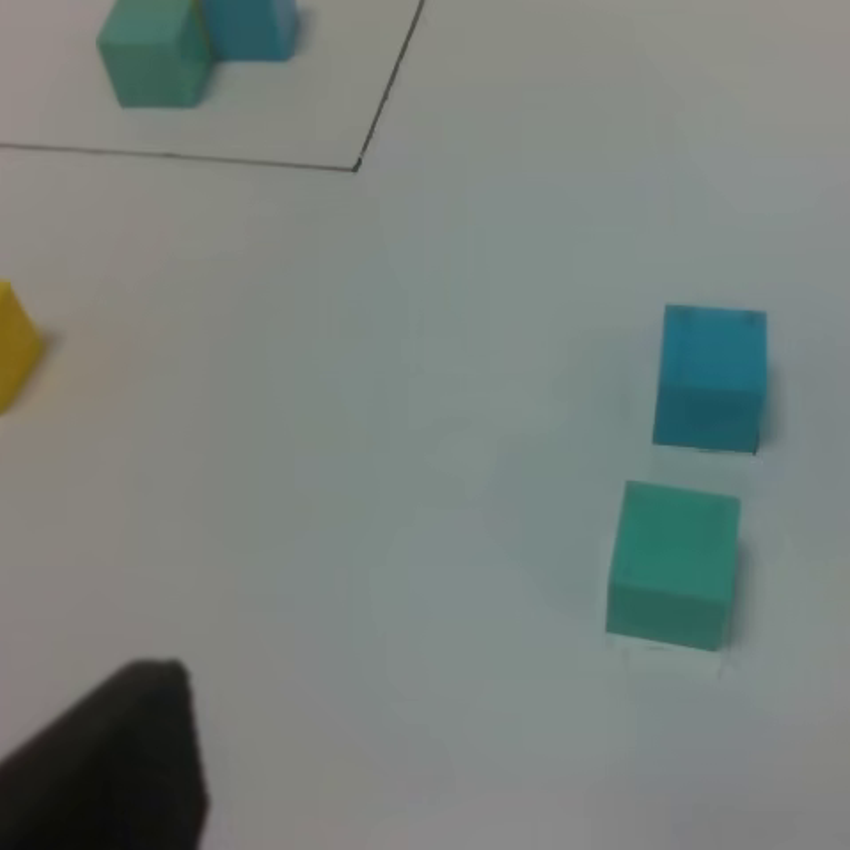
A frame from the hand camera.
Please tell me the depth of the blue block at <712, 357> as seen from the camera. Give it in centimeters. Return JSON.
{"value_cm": 41.0}

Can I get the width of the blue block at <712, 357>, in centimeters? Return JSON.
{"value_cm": 3.8}

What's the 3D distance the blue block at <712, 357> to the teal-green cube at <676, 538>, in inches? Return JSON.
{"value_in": 3.2}

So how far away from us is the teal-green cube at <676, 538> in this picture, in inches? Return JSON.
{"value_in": 14.3}

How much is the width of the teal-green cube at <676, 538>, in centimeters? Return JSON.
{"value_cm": 4.0}

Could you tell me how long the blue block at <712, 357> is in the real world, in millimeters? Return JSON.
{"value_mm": 54}

